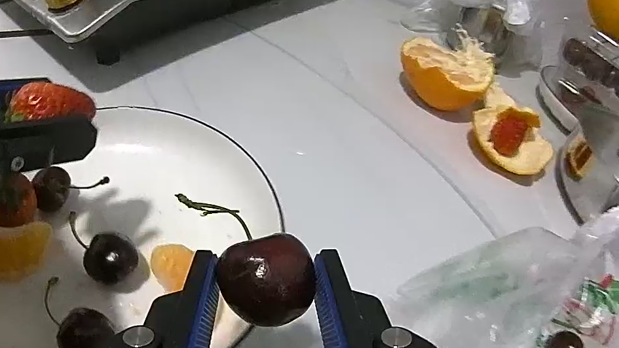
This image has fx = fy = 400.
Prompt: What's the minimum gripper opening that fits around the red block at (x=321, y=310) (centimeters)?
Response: not in the image

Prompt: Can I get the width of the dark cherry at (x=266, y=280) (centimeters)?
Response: 2.7

